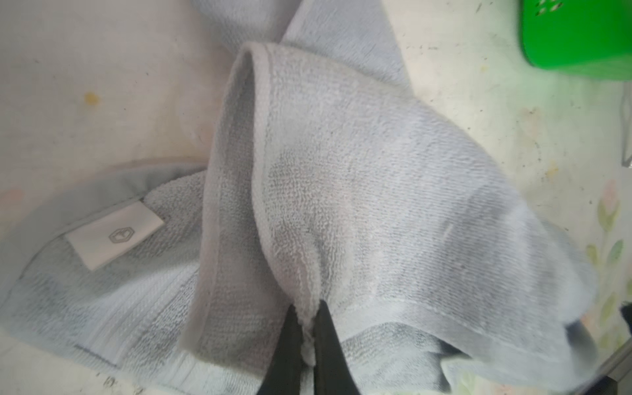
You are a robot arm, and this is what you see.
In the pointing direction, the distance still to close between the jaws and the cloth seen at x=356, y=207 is three centimetres.
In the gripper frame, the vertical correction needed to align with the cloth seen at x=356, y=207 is three centimetres up.
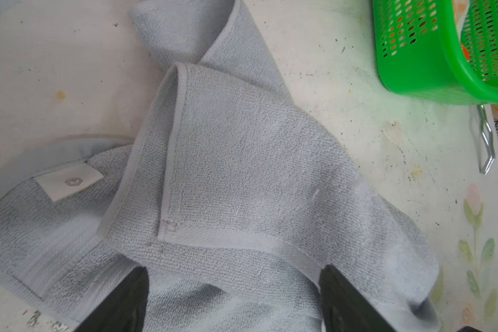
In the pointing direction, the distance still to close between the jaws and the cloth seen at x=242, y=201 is eight centimetres.
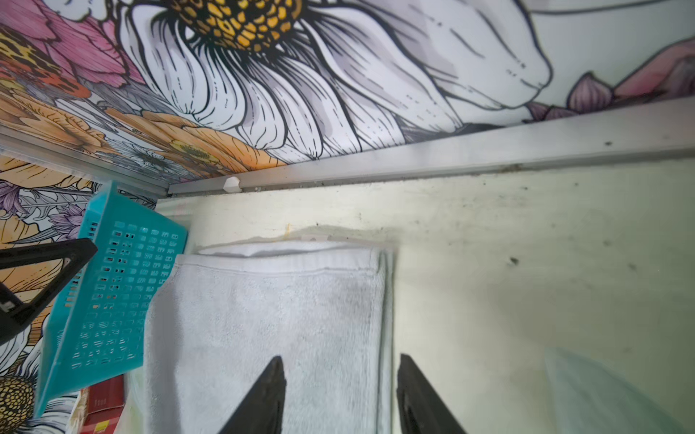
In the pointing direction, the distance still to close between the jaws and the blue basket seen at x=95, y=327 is fifteen centimetres.
